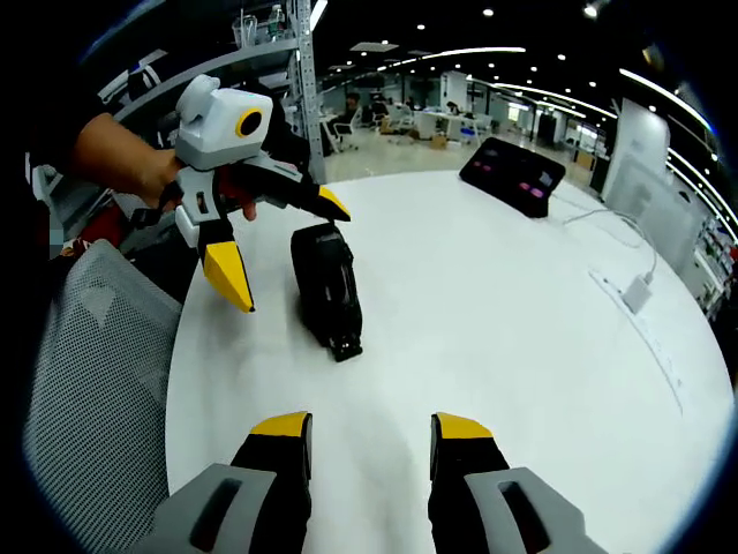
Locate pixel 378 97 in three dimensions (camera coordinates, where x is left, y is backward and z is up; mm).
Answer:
(-150, -3818, 4040)

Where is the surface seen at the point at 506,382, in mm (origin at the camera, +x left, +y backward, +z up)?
(-114, -175, -74)

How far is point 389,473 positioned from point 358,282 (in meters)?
0.19

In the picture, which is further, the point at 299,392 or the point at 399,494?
the point at 299,392

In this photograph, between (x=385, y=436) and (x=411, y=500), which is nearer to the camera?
(x=411, y=500)

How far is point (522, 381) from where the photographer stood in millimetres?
173

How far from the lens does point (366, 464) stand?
14.2 cm

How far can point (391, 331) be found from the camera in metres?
0.22

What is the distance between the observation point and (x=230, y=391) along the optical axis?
18.2cm

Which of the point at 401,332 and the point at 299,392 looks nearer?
the point at 299,392

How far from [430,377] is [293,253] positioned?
0.508 ft

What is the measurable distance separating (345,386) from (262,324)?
113mm

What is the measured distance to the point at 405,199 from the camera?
0.41 metres

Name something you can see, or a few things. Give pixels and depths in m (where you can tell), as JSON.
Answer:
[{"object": "tape measure", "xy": [328, 289], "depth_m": 0.188}, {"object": "mesh chair", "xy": [93, 347]}]

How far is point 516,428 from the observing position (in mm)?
146

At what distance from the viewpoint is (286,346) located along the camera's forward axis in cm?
21.6

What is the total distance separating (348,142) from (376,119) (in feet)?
3.62

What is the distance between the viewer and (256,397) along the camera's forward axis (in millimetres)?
180
